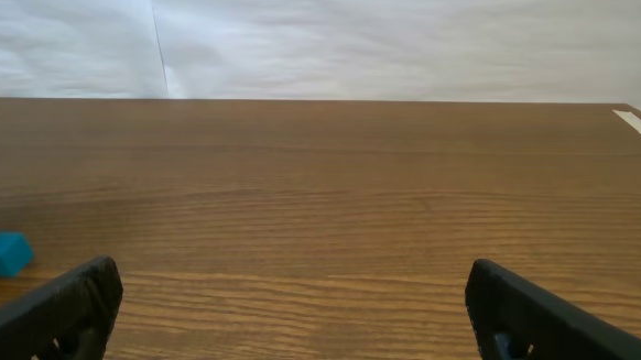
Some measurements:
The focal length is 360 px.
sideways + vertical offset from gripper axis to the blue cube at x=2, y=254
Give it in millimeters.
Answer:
left 245 millimeters, down 134 millimeters
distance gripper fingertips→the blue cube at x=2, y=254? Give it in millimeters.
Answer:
317 millimeters
